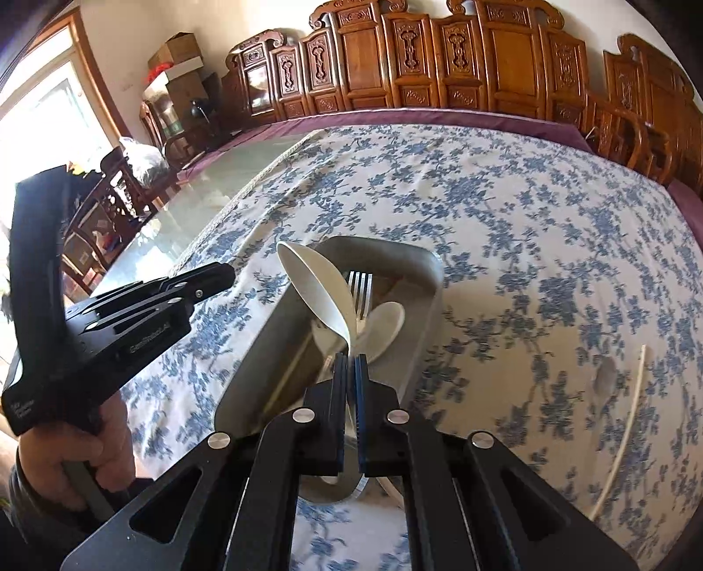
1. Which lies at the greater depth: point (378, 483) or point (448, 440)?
Point (378, 483), by depth.
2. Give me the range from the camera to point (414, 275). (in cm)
Approximately 25.4 centimeters.
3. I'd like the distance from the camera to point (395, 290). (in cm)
Looks like 26.9 centimeters.
